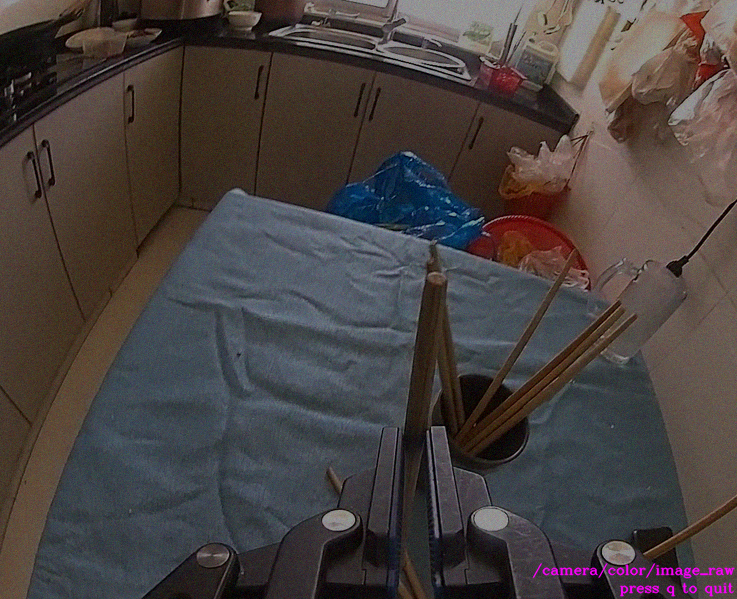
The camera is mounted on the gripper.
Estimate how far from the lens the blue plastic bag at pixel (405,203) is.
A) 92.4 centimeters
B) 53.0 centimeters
A
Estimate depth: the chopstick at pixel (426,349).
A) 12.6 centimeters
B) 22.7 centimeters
A
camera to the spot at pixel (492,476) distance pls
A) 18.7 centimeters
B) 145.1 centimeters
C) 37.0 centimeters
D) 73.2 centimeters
C
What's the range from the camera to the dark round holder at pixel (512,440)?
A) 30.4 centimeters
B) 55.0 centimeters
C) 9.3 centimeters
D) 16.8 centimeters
A
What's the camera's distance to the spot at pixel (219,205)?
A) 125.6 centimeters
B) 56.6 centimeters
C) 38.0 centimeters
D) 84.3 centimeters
B
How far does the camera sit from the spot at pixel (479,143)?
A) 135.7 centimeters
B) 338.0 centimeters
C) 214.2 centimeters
A
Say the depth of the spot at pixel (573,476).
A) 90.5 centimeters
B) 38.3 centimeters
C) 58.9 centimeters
B
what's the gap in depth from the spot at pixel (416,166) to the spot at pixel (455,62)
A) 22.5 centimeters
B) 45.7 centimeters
B
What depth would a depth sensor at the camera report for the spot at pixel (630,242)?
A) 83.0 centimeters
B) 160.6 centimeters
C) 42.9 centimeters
A
